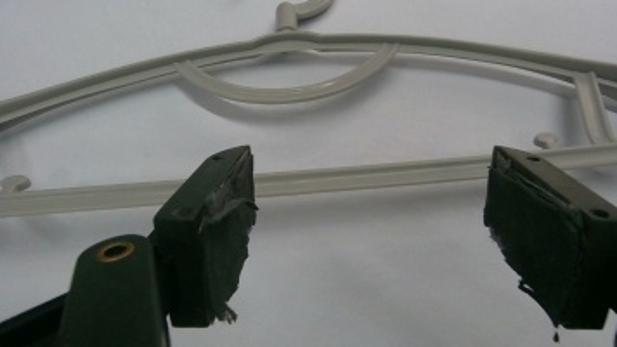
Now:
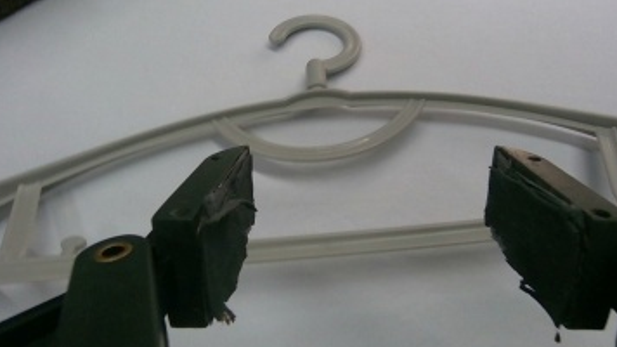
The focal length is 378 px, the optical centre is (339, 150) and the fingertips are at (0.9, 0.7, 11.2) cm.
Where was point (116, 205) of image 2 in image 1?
[70, 149]
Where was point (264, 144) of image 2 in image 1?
[230, 88]
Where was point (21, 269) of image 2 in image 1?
out of view
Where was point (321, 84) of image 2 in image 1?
[291, 27]
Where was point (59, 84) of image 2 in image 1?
[9, 25]
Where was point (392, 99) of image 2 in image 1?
[365, 43]
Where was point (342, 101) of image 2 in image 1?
[312, 45]
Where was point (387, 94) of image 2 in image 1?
[360, 38]
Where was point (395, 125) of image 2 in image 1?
[364, 69]
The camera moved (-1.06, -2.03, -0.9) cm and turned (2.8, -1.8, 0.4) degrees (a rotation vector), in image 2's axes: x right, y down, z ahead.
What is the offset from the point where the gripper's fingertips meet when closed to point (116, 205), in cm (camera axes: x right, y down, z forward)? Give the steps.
Same point in image 1: (70, 149)
Lens distortion: small
With the camera's turn undone = (70, 149) rotated by (-2.8, 1.8, -0.4) degrees = (87, 169)
Parallax in y = 169 - 205 = -36 px
Pixels from centre = 169 - 150 = 19 px
Depth = (focal length * move down - pixels from centre * move ahead) / parallax = (378 * (-2.03) - 19 * (-0.9)) / (-36) = (-767.34 - (-17.1)) / (-36) = -750.24 / (-36) = 20.8 cm
Right of the camera = (x - centre x) * depth / focal length = (116 - 339) * 20.8 / 378 = -12.3 cm
Down from the camera = (y - centre y) * depth / focal length = (205 - 150) * 20.8 / 378 = 3.0 cm
From the fingertips = (right, down, depth) - fingertips = (-12.3, 3.0, 20.8) - (0.9, 0.7, 11.2) = (-13.2, 2.3, 9.6) cm
Would the fingertips close on that exact spot? no
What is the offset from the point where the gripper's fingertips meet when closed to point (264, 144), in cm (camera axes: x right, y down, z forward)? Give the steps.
Same point in image 1: (230, 88)
Lens distortion: small
With the camera's turn undone = (230, 88) rotated by (-2.8, 1.8, -0.4) degrees = (243, 108)
Parallax in y = 108 - 144 = -36 px
Pixels from centre = 108 - 150 = -42 px
Depth = (focal length * move down - pixels from centre * move ahead) / parallax = (378 * (-2.03) - (-42) * (-0.9)) / (-36) = (-767.34 - 37.8) / (-36) = -805.14 / (-36) = 22.4 cm
Right of the camera = (x - centre x) * depth / focal length = (264 - 339) * 22.4 / 378 = -4.4 cm
Down from the camera = (y - centre y) * depth / focal length = (144 - 150) * 22.4 / 378 = -0.4 cm
From the fingertips = (right, down, depth) - fingertips = (-4.4, -0.4, 22.4) - (0.9, 0.7, 11.2) = (-5.3, -1.1, 11.2) cm
Would the fingertips close on that exact spot? no
